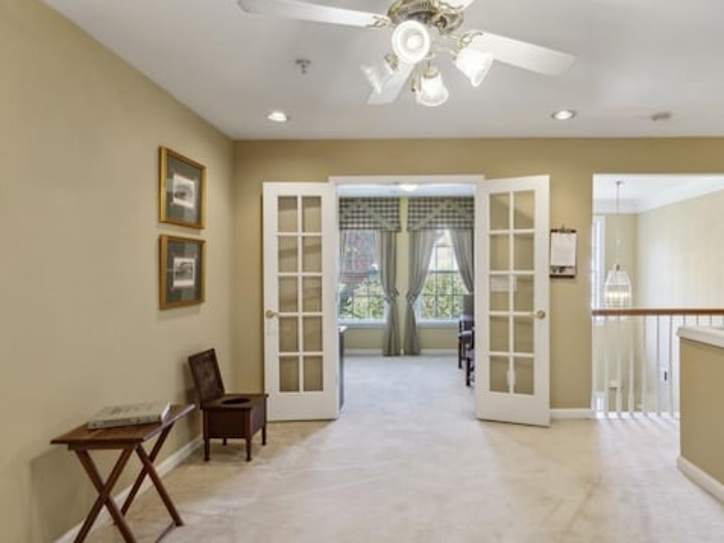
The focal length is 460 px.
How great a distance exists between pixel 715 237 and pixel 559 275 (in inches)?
110

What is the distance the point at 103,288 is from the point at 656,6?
9.70ft

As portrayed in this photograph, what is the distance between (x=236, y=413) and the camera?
10.4 ft

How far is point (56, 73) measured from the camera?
2.22 meters

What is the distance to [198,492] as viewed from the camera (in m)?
2.74

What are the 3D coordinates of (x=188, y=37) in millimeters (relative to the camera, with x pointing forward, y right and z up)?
(2399, -843, 1159)

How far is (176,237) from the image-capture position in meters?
3.18

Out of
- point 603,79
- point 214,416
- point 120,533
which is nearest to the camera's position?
point 120,533

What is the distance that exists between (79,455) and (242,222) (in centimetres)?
244

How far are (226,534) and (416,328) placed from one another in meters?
5.02

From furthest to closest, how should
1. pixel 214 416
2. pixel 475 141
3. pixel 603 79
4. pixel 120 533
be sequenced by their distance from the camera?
1. pixel 475 141
2. pixel 214 416
3. pixel 603 79
4. pixel 120 533

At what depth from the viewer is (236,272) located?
13.5 ft

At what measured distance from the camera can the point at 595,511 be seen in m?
2.25

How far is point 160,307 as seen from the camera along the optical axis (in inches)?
119

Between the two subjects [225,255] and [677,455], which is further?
[225,255]

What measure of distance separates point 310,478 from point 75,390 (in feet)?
4.51

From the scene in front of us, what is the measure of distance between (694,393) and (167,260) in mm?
3393

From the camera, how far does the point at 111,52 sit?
2.56 meters

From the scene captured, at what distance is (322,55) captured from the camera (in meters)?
2.51

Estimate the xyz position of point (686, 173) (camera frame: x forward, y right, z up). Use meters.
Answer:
(3.71, 2.82, 0.85)

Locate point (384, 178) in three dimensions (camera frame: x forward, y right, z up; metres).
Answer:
(3.99, 0.21, 0.81)

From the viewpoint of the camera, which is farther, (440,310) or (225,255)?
(440,310)

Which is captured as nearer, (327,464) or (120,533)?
(120,533)
